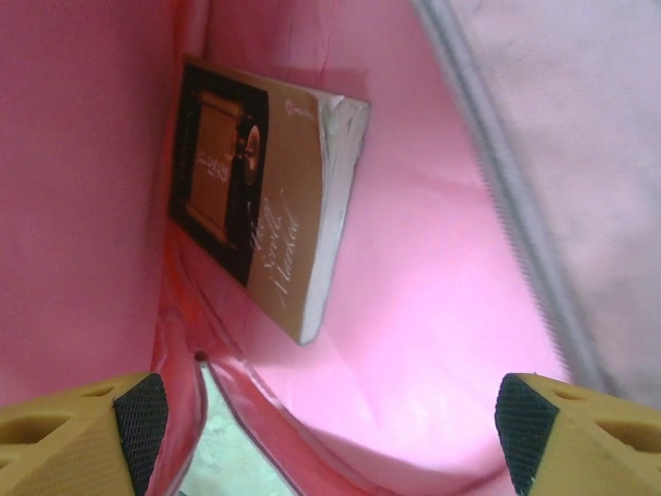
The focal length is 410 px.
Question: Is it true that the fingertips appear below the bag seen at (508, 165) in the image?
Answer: yes

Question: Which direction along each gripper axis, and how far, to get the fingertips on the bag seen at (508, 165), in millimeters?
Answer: right: 69, up: 29 and forward: 89

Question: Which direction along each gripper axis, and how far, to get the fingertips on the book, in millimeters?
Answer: left: 39, up: 15 and forward: 169

